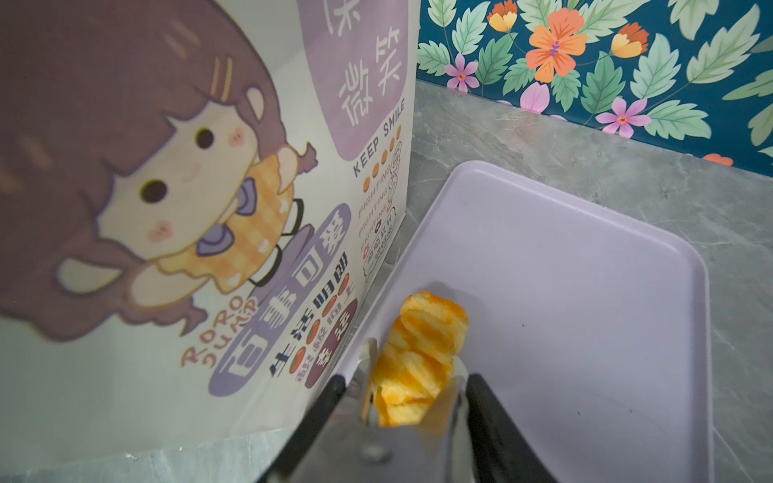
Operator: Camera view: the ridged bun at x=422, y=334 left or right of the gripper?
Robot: right
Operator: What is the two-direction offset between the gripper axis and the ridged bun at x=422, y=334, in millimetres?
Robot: right by 16mm, down by 58mm
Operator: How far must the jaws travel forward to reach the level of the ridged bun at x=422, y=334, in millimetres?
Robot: 82mm
